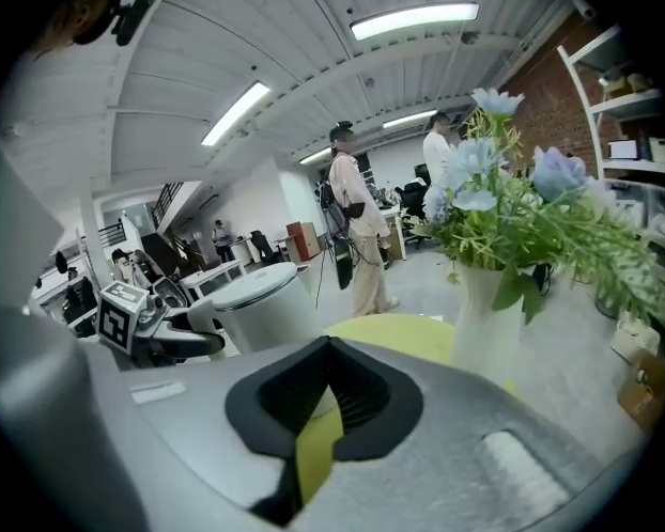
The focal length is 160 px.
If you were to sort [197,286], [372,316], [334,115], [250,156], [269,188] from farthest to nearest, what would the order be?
[269,188], [250,156], [334,115], [197,286], [372,316]

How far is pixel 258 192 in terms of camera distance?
12.149 feet

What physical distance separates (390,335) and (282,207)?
153.78 inches

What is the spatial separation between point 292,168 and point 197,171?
232.6 centimetres

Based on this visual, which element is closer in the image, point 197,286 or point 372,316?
point 372,316

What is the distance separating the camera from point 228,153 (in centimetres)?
227.0

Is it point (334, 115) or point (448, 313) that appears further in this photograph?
point (334, 115)

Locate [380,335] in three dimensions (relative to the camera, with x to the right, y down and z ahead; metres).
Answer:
(0.115, 0.170, 0.369)

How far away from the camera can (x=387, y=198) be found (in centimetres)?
314.0

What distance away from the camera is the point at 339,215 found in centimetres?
103.1

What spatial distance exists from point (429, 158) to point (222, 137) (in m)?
3.084

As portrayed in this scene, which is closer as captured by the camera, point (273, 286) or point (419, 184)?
point (273, 286)

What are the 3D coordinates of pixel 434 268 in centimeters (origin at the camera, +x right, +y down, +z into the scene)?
(125.9, 3.9, 181.3)

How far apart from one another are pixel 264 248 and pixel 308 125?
280.1cm

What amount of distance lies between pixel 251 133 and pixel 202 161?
138.7cm

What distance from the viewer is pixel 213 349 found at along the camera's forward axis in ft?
0.548

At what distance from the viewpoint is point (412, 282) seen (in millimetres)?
1715

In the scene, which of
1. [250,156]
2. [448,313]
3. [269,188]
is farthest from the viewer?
[269,188]

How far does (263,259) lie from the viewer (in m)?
3.754

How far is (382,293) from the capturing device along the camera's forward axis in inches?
52.44

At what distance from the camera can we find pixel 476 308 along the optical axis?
5.00 inches

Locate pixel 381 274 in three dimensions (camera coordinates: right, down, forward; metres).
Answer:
(0.382, 0.064, 1.244)

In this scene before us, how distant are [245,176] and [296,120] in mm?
2148
